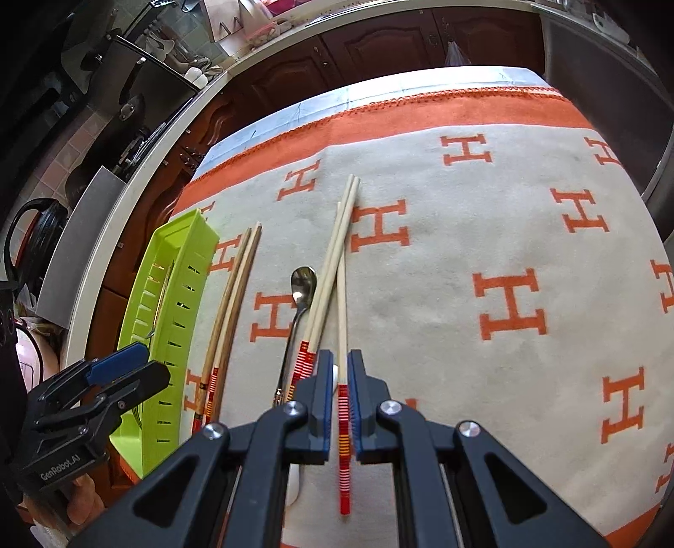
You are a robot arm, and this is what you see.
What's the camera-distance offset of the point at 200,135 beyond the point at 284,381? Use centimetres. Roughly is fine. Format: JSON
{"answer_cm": 39}

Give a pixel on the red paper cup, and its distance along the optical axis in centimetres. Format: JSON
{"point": null, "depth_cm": null}

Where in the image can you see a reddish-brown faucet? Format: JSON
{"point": null}

